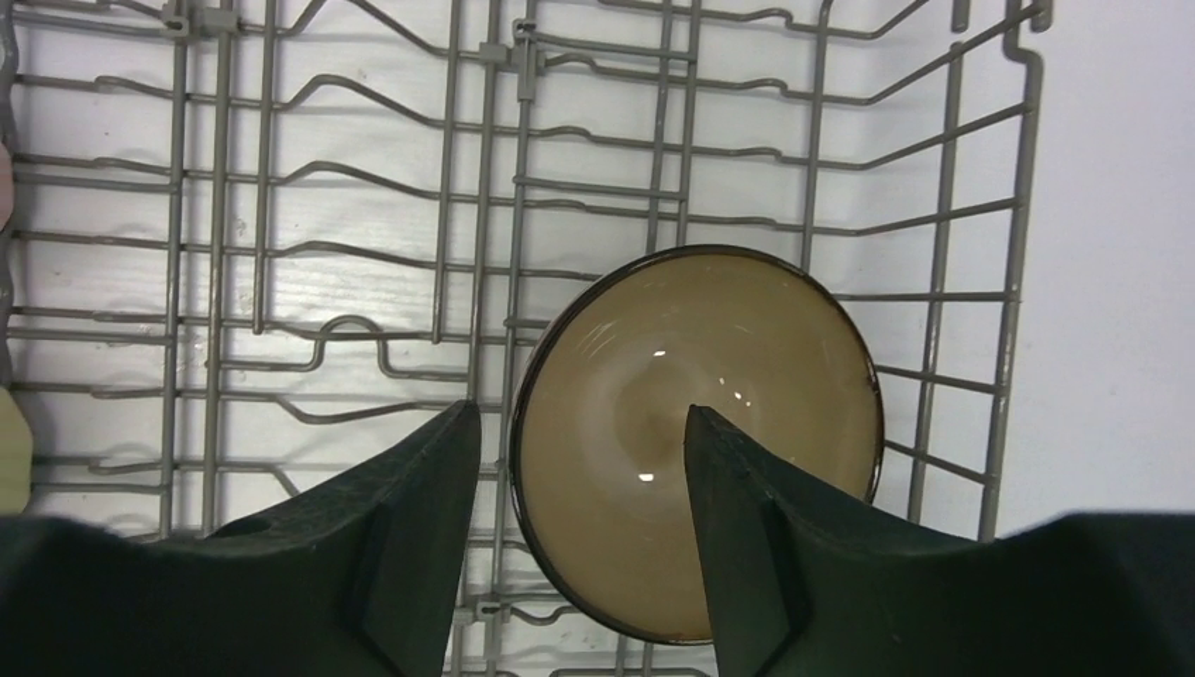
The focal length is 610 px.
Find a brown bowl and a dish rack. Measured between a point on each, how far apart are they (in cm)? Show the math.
Brown bowl: at (778, 370), depth ≈ 20.8 cm
Dish rack: at (354, 285), depth ≈ 24.9 cm
Gap in the image plane ≈ 16.4 cm
Depth gap = 24.9 - 20.8 = 4.1 cm
Straight-line distance = sqrt(gap in the image plane^2 + depth gap^2) = sqrt(16.4^2 + 4.1^2) = 16.9 cm
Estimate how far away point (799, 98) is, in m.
0.269
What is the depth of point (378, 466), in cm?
10.0
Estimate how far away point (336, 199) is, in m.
0.245
